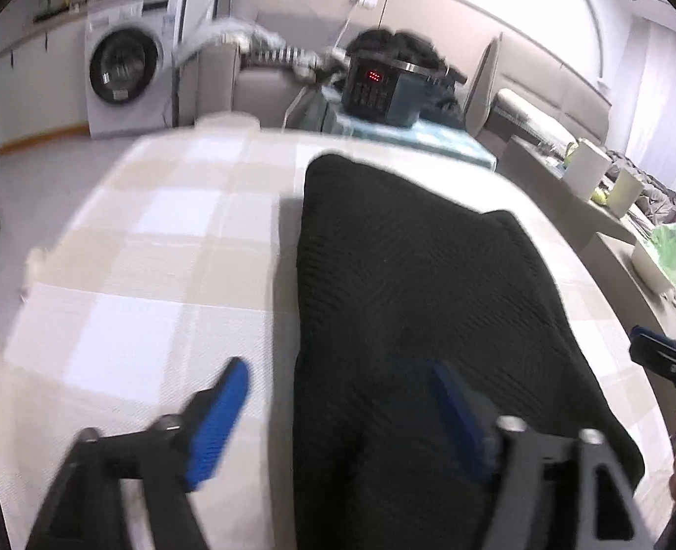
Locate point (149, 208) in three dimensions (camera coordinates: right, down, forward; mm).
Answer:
(-211, -77, 290)

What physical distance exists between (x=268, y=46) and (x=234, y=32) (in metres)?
0.251

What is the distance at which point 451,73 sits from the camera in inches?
64.65

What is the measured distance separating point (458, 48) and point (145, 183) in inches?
127.05

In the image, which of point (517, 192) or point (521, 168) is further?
point (521, 168)

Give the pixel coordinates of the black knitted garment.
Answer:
(413,307)

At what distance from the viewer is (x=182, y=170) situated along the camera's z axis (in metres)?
0.355

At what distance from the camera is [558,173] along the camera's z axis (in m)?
0.684

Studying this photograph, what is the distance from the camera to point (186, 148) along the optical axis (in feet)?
1.318

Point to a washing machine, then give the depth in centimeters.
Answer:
(125,66), 136.6 centimeters

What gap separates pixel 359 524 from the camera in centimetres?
10.8

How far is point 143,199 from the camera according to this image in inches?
11.72

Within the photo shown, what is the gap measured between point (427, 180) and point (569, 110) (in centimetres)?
360.9

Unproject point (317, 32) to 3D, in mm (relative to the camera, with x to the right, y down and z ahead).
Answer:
(-170, -1989, 1902)

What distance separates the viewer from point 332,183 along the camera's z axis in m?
0.295

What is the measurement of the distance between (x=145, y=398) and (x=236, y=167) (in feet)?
1.034

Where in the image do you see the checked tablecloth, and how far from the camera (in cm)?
(152, 287), 22.0 cm

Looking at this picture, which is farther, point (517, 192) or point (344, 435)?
point (517, 192)

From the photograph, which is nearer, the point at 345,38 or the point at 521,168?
the point at 521,168

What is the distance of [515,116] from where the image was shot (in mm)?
2095
